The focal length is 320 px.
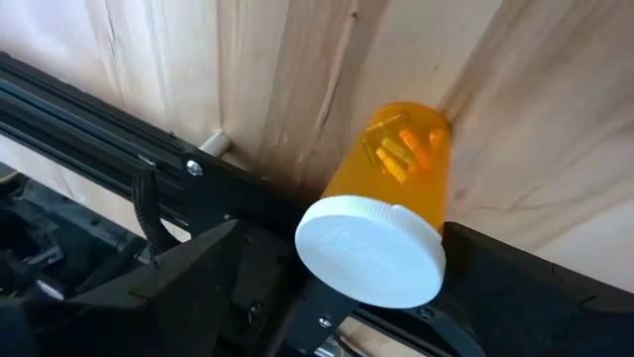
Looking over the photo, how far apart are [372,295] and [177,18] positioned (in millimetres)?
153

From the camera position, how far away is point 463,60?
0.396 ft

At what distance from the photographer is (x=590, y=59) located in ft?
0.349

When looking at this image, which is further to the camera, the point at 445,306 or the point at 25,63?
the point at 25,63

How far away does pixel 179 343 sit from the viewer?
67mm

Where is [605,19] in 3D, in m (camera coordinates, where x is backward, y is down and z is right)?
(-0.099, -0.050, 0.089)

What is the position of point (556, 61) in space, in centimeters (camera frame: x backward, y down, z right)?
(-11.0, -4.1, 8.3)

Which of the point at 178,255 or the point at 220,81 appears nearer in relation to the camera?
the point at 178,255

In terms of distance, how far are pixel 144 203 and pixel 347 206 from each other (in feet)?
0.459

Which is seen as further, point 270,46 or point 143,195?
point 143,195

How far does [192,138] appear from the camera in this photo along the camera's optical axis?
20.9cm

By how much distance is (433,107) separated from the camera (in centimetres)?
13.7

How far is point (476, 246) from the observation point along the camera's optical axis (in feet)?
0.283

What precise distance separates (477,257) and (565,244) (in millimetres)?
110

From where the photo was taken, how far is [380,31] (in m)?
0.125

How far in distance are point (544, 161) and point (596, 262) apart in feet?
0.232

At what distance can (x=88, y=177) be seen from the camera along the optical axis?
0.864ft
